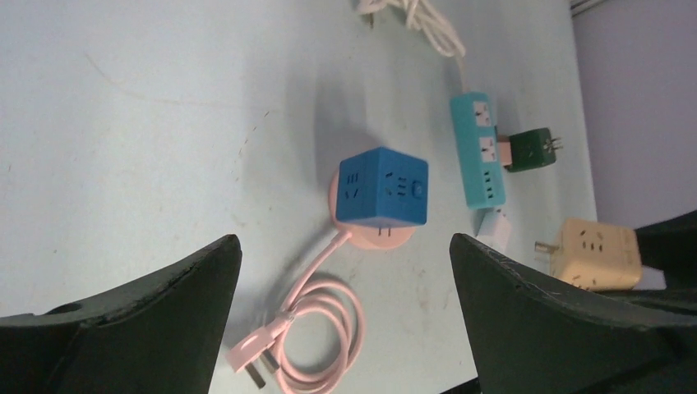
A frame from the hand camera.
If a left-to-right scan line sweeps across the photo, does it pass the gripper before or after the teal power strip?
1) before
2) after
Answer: 1)
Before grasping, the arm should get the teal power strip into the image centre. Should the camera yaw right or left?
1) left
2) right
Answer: 2)
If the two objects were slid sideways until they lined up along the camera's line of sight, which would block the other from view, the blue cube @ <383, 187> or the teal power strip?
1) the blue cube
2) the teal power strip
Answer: 1)
